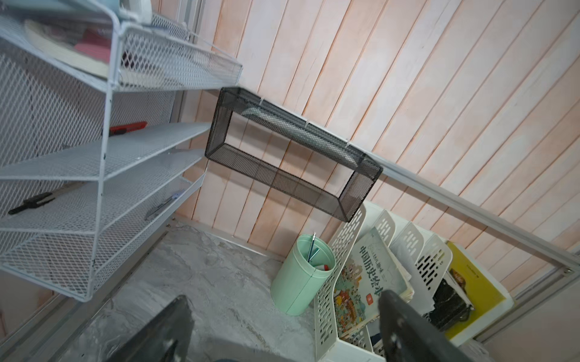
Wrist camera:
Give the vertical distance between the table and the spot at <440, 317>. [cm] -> 14.4 centimetres
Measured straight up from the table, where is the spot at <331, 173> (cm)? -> 28.1 centimetres
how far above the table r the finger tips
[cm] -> 35.6 centimetres
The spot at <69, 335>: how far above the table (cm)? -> 0.0 centimetres
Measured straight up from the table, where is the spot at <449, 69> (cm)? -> 58.9 centimetres
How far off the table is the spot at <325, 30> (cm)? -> 54.4 centimetres
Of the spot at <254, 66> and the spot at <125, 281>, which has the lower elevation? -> the spot at <125, 281>
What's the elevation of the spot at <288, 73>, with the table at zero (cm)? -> 44.6 centimetres
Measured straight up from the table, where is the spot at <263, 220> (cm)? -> 7.4 centimetres
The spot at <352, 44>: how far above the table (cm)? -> 54.6 centimetres
